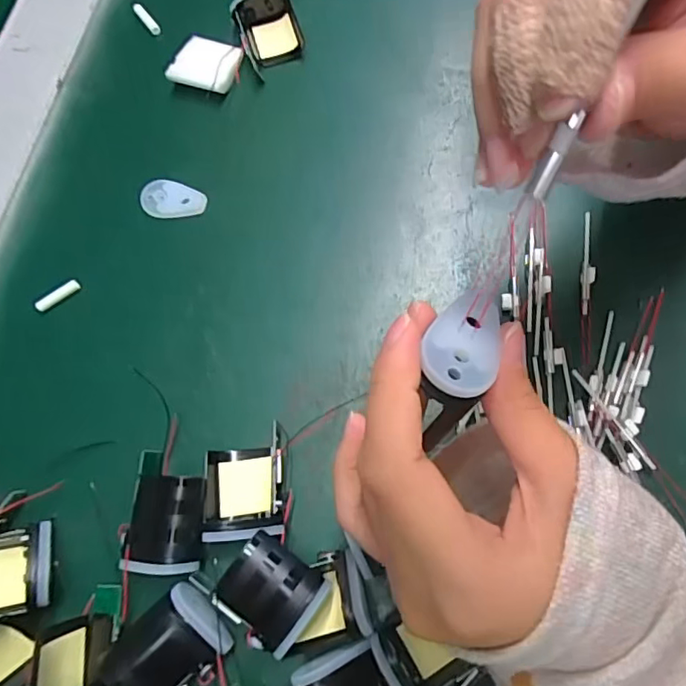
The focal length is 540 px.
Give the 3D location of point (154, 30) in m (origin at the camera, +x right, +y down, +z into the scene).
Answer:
(-0.115, -0.196, 0.353)

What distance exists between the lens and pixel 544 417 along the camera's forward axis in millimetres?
148

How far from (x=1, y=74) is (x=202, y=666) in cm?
34.9

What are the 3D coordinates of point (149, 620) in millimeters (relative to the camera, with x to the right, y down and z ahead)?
(-80, 118, 247)

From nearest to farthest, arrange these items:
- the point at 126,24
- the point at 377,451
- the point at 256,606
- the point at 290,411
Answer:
1. the point at 377,451
2. the point at 256,606
3. the point at 290,411
4. the point at 126,24

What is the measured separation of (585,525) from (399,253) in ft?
0.634

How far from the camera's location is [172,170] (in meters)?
0.324

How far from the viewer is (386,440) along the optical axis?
0.429 feet

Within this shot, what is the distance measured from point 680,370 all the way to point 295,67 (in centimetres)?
28.5

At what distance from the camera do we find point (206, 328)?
29.6 centimetres

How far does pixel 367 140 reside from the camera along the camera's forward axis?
1.050 feet

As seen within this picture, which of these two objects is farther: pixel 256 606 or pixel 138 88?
pixel 138 88

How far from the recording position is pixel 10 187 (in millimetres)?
334

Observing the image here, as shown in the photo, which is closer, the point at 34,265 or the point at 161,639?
the point at 161,639

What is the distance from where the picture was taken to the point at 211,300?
30.1cm

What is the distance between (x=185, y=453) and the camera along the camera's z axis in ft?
0.919

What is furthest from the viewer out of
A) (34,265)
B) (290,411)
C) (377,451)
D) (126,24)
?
(126,24)

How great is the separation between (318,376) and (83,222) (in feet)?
0.510

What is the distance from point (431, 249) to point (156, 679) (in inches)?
9.30

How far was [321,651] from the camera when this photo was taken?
0.244 m

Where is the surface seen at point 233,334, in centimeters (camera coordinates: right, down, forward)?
(-5.5, -0.5, 29.4)

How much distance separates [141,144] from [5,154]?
7.8 centimetres

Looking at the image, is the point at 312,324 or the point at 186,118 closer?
the point at 312,324
